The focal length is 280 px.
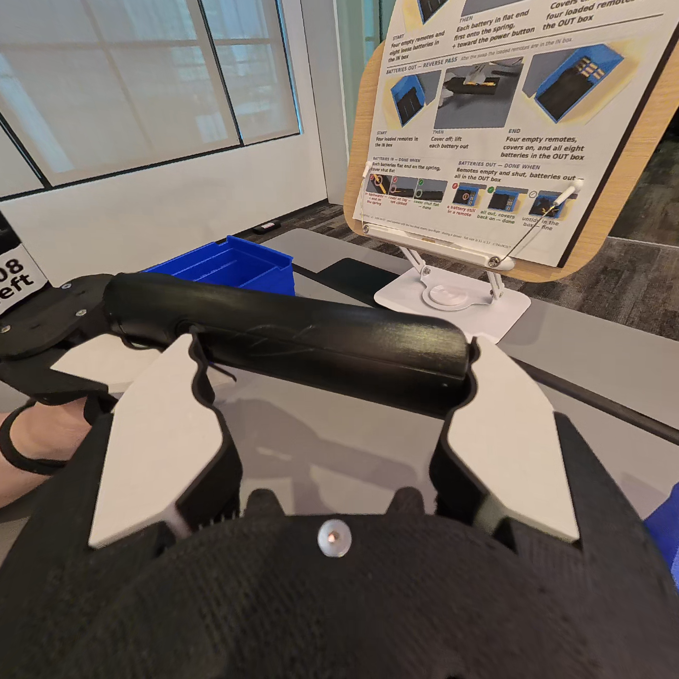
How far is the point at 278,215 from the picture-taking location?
10.511ft

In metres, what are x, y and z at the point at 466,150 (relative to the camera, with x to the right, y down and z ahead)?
(0.144, -0.214, 0.323)

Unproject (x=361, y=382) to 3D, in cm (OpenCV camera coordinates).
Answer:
(0.8, 1.6, 10.6)

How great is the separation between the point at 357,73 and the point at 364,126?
3.350 meters

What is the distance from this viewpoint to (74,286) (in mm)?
186

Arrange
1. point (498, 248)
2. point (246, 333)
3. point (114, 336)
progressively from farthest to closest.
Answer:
1. point (498, 248)
2. point (114, 336)
3. point (246, 333)

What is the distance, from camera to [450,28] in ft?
1.012

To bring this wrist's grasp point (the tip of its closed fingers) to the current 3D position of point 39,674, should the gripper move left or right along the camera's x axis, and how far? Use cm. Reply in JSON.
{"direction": "left", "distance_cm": 4.0}

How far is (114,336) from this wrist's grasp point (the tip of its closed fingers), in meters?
0.122

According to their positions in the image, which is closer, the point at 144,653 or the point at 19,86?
the point at 144,653

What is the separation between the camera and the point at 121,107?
2.090 meters

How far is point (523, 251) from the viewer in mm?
300

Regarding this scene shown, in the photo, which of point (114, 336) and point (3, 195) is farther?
point (3, 195)

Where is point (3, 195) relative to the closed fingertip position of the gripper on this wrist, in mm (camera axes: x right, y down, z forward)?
(-2205, -940, 1727)

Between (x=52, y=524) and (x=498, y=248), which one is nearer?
(x=52, y=524)

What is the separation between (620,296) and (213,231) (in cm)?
315.0

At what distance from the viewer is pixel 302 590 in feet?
0.145

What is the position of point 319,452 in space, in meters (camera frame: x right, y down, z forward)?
(-0.022, 0.126, 0.319)

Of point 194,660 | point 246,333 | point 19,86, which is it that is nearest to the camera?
point 194,660

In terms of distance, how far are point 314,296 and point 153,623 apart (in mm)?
539

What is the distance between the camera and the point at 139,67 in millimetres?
2077

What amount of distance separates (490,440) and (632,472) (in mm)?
322

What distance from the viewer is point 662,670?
0.131 ft

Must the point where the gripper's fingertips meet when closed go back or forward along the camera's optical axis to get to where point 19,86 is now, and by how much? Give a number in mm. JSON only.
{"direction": "forward", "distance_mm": 1613}

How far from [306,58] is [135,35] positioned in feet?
4.830

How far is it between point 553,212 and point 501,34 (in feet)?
0.595

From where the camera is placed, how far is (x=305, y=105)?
294.5cm
